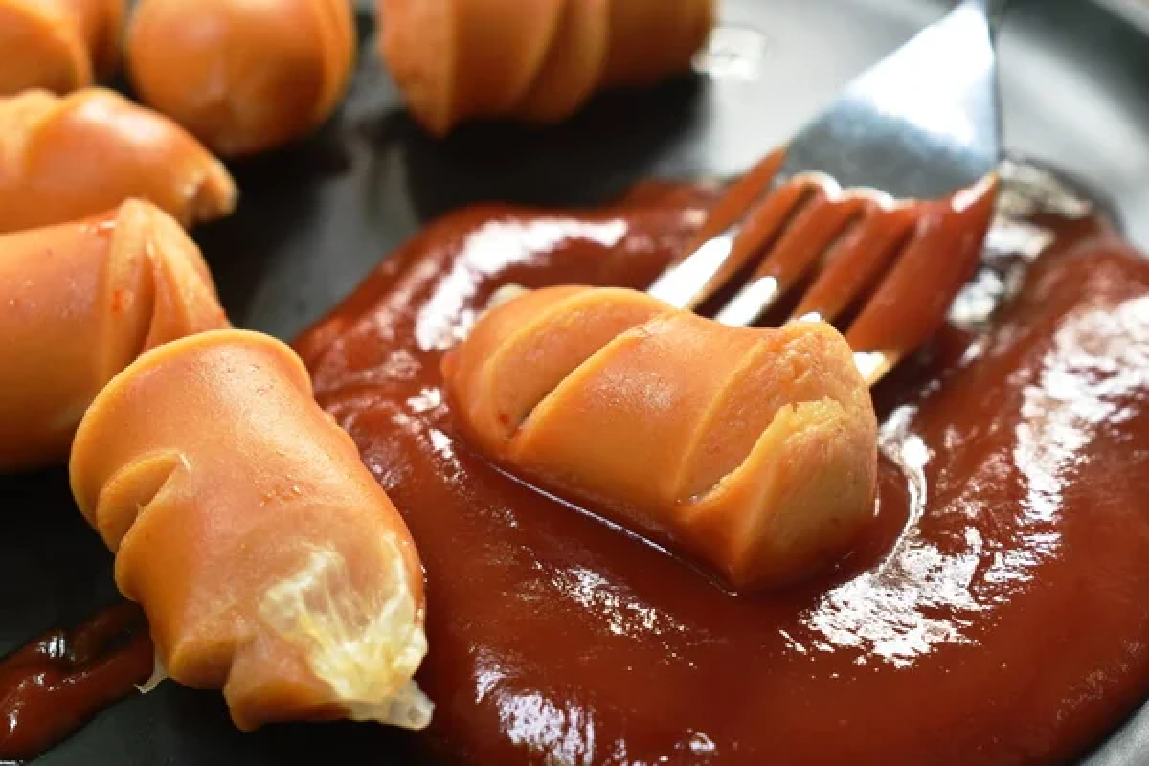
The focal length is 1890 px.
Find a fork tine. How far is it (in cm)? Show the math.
Pixel: (923, 278)
Edges: (862, 370), (994, 175)
Size in the image = √((994 − 862)² + (370 − 175)²) = 235 px
True size ≈ 2.6 cm
Depth = focal length × true size ÷ size in the image = 1890 × 2.6 ÷ 235 = 20.9 cm
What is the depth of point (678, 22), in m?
0.242
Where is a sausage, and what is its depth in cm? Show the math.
Pixel: (676, 426)
Edges: (454, 349), (872, 491)
Size in the image = √((872 − 454)² + (491 − 349)²) = 441 px
True size ≈ 4.1 cm
Depth = focal length × true size ÷ size in the image = 1890 × 4.1 ÷ 441 = 17.6 cm
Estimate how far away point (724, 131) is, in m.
0.245
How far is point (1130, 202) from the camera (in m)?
0.227
